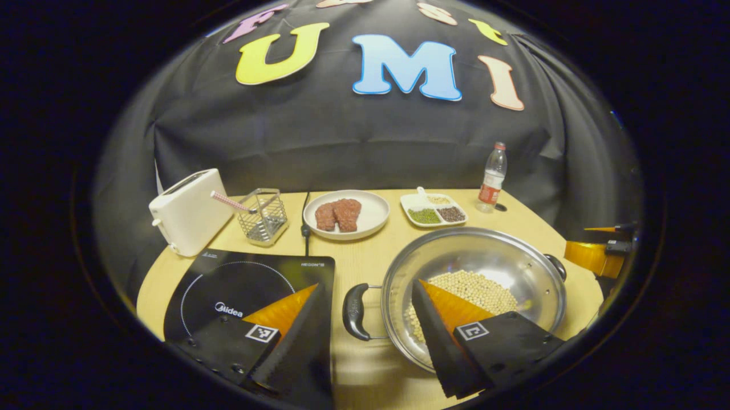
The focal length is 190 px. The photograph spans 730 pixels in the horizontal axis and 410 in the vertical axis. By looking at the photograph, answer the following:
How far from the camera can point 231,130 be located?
0.44 m

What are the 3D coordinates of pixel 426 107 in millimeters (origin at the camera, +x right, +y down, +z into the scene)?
(192, -354, 464)

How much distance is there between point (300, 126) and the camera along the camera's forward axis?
481mm

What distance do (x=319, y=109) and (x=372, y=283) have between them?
0.53m

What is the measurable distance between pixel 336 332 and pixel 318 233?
237 mm

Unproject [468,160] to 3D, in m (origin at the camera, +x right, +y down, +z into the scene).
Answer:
(0.370, -0.194, 0.557)

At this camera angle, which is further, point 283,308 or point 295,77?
point 295,77

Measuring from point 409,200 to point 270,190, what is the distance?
37.7 cm

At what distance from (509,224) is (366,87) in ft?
2.02

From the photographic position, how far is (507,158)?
1.779 feet

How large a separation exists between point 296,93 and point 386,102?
275 mm

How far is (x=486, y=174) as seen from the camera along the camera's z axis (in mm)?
418

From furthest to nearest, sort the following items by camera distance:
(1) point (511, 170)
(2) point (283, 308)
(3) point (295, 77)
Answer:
1. (1) point (511, 170)
2. (3) point (295, 77)
3. (2) point (283, 308)

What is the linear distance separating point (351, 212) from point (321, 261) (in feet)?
0.70

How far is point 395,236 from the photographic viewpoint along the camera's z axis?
0.40 meters

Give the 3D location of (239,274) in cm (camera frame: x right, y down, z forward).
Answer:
(-19.8, 11.9, 22.0)

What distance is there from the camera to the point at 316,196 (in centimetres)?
58.0

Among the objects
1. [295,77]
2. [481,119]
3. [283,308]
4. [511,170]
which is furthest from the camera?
[511,170]

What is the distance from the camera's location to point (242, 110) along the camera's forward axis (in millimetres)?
408

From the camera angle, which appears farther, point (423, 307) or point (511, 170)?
point (511, 170)

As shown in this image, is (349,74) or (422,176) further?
(422,176)

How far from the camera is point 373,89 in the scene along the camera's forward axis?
431 millimetres

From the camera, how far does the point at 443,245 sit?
0.877 feet
